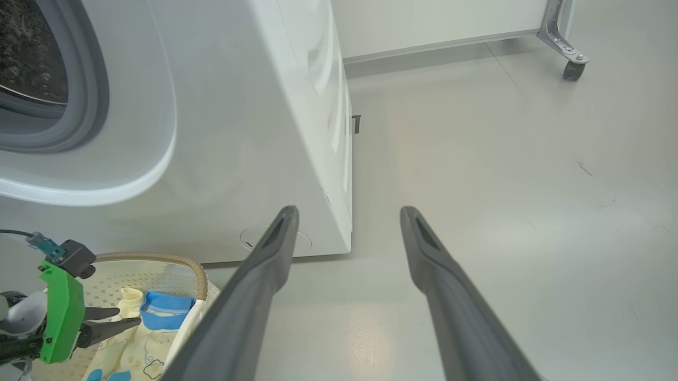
* **d(the washing machine at (238, 133), the point at (305, 206)):** 13.1 cm
* **distance between the point at (431, 214) and the point at (172, 132):** 44.5 cm
* **front-most of the point at (299, 139), the point at (431, 214):** The point at (299, 139)
* **the washing machine at (238, 133) depth value:** 25.8 cm
* **deeper object, the point at (63, 212) vs the point at (172, 132):** The point at (63, 212)
* **distance the point at (471, 294) to the point at (299, 139):** 22.6 cm
